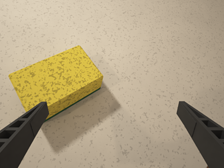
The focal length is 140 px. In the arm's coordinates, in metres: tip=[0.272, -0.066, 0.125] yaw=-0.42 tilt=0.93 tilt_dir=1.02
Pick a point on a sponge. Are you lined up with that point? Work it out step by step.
Sponge: at (57, 81)
Where the gripper would land if lowered vertically: (101, 126)
Error right in the picture ~ -0.060 m
Error up in the picture ~ 0.046 m
Picture right, in the arm's axes = (cos(yaw), sin(yaw)) = (cos(-0.42), sin(-0.42)) = (0.913, -0.408)
Picture up, in the arm's axes = (-sin(yaw), cos(yaw)) = (0.408, 0.913)
Move = error right * picture right + error up * picture up = -0.060 * (0.913, -0.408) + 0.046 * (0.408, 0.913) = (-0.036, 0.066) m
New position = tip + move = (0.272, -0.066) + (-0.036, 0.066) = (0.236, 0.000) m
Distance to move = sqrt((-0.036)**2 + 0.066**2) = 0.075 m
Lined up (within 0.02 m)? 0.075 >= 0.02, so no
